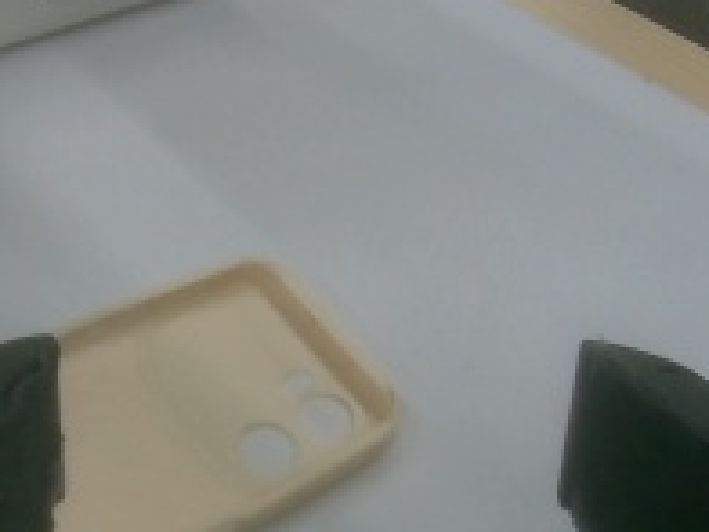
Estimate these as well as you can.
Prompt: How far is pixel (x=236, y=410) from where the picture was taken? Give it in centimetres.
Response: 23 centimetres

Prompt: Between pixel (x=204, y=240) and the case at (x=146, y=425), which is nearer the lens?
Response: The case at (x=146, y=425)

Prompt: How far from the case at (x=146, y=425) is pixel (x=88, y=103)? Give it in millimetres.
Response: 161 millimetres

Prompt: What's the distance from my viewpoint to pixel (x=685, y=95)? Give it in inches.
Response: 17 inches

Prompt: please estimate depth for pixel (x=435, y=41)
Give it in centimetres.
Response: 40 centimetres

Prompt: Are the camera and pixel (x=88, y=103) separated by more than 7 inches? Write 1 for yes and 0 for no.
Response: 1

